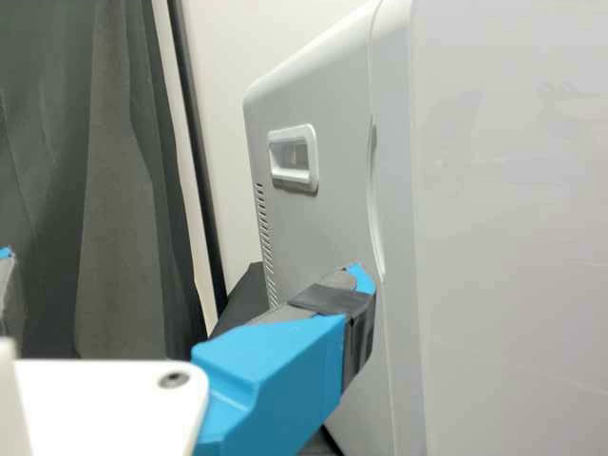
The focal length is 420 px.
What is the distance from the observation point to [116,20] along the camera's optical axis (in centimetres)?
65.0

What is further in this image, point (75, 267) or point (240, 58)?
point (240, 58)

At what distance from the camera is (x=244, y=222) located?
0.95 metres

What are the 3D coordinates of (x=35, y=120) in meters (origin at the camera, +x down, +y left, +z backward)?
(-0.159, 0.388, -0.628)

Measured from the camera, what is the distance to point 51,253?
657 millimetres

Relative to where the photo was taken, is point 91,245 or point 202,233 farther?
point 202,233

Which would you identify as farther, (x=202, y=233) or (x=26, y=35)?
(x=202, y=233)

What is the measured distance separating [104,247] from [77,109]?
0.21m

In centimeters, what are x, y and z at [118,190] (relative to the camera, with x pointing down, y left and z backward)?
(-6.0, 28.2, -65.9)

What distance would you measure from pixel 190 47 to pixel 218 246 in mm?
430

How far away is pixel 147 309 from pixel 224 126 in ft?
1.40

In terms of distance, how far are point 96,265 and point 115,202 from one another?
0.10 m

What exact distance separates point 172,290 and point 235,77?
0.45 metres

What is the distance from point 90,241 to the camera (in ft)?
2.13

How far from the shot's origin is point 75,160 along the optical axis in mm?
652

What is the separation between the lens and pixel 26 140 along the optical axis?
628 millimetres

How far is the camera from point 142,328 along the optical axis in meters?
0.68

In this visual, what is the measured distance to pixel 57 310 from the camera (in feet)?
2.20

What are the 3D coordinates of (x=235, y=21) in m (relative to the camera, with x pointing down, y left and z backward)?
(-0.414, 0.133, -0.853)

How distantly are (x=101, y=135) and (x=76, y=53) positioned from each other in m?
0.12

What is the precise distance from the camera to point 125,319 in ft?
2.20
